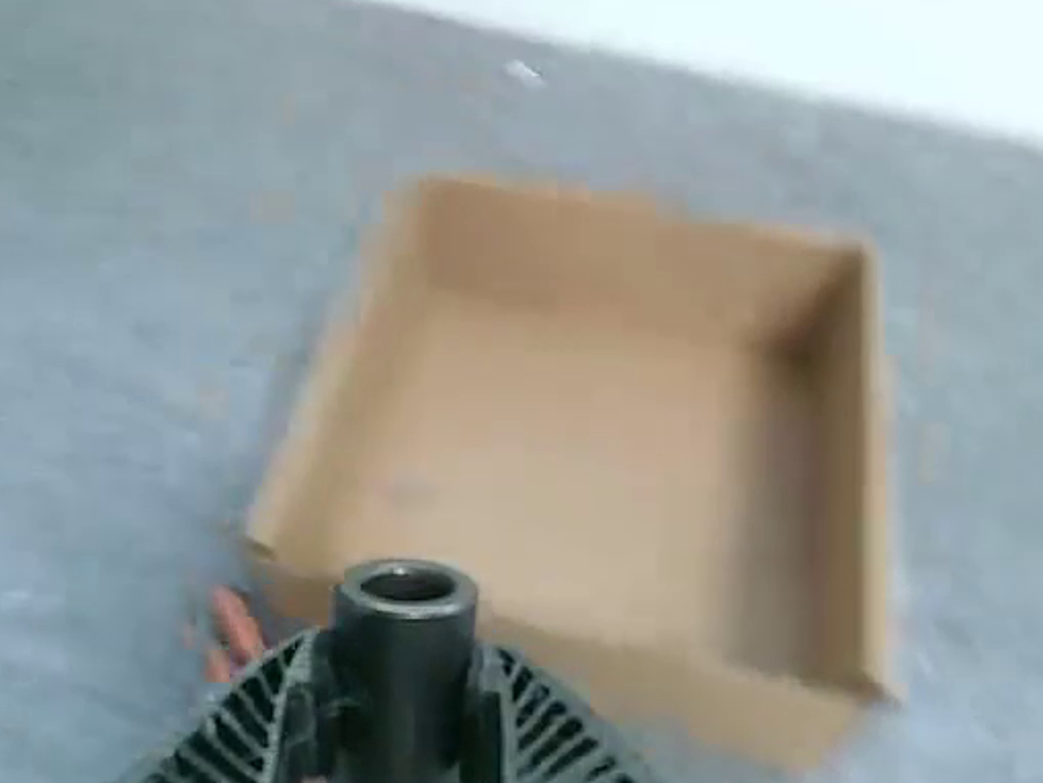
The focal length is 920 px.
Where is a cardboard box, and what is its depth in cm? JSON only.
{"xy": [597, 402], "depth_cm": 31.3}
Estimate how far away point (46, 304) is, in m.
0.344
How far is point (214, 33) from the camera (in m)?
0.444
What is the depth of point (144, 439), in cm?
30.8
